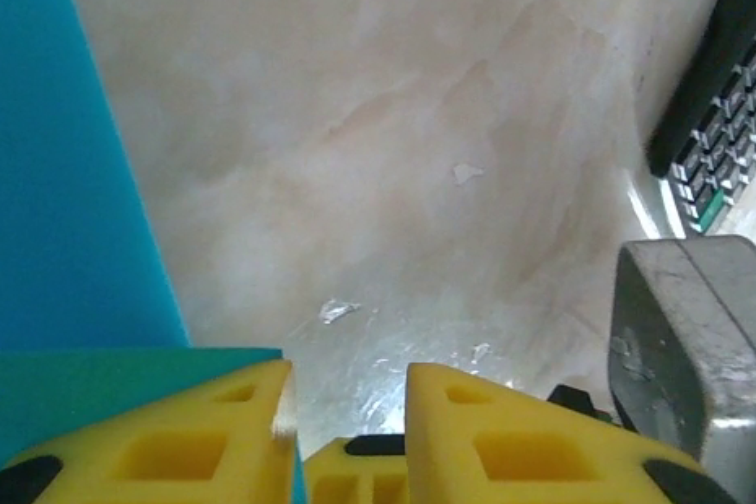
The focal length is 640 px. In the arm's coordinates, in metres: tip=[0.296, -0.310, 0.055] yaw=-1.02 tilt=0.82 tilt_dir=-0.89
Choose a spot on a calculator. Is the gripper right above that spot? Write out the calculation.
Calculator: at (745, 73)
Spot straight below the gripper: (195, 291)
Gap right in the image ≈ 0.257 m
Gap up in the image ≈ 0.003 m
Image right, in the arm's axes = (cos(yaw), sin(yaw)) = (cos(-1.02), sin(-1.02)) = (0.523, -0.852)
Image up, in the arm's axes = (-sin(yaw), cos(yaw)) = (0.852, 0.523)
Move = gap right · image right + gap up · image up = 0.257 · (0.523, -0.852) + 0.003 · (0.852, 0.523) = (0.137, -0.217) m
New position = tip + move = (0.296, -0.310) + (0.137, -0.217) = (0.433, -0.527) m
Length of the move = √(0.137² + (-0.217)²) = 0.257 m
Lined up (within 0.02 m)? 0.257 ≥ 0.02, so no
